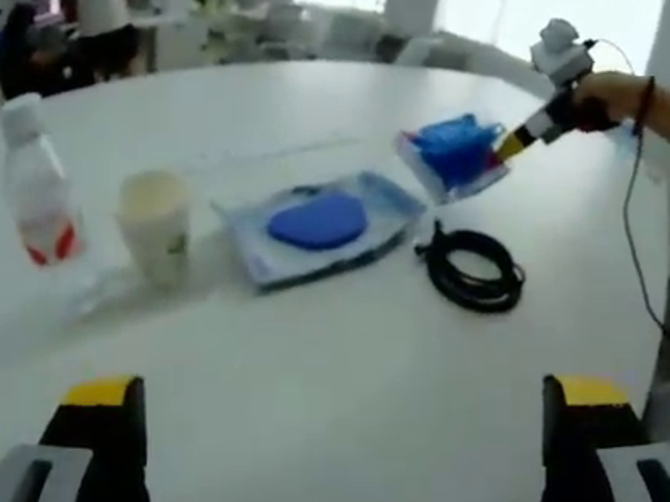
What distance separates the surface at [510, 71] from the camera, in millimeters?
I'd say 1983 mm.

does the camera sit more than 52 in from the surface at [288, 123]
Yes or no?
No.

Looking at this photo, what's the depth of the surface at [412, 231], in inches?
It's roughly 15.0 in from the lens.

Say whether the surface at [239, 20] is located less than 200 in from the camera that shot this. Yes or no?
Yes.

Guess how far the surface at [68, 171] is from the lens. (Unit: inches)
14.6 in or so.

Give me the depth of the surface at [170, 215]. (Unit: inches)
Maybe 8.8 in.

